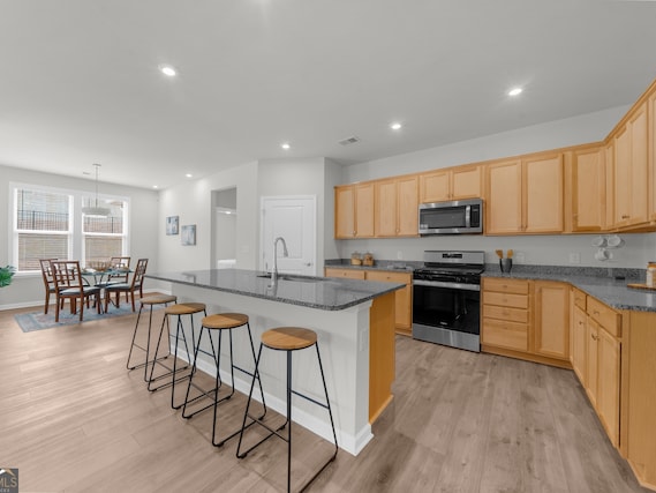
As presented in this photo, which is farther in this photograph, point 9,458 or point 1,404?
point 1,404

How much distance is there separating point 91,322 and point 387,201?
5113mm

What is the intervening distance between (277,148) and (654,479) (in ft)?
15.0

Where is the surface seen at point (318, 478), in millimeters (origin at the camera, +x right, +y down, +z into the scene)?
(-56, 1263, 1529)

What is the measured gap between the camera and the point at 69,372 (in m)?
2.62

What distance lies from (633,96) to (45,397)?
5992 millimetres

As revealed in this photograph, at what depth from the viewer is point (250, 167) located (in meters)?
5.02

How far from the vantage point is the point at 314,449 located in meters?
1.74

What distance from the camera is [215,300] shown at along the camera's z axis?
265 centimetres

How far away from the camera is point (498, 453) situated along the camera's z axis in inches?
70.0

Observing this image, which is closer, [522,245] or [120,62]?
[120,62]

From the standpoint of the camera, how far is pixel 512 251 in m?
3.70

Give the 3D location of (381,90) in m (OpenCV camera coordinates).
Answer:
(0.50, -1.50, 2.74)

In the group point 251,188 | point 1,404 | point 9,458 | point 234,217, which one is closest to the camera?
point 9,458

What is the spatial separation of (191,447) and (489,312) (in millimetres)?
3175

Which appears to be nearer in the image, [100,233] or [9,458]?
[9,458]

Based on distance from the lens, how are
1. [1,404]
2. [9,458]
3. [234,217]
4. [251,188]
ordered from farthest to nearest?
[234,217] > [251,188] > [1,404] > [9,458]

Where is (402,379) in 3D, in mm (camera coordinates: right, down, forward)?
(701, 1259, 2708)

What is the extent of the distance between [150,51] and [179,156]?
2.80m

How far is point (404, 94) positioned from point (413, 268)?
2450 millimetres

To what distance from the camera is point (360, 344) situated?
5.77 feet

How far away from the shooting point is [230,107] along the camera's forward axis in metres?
3.03

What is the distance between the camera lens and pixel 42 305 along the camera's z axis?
544 centimetres
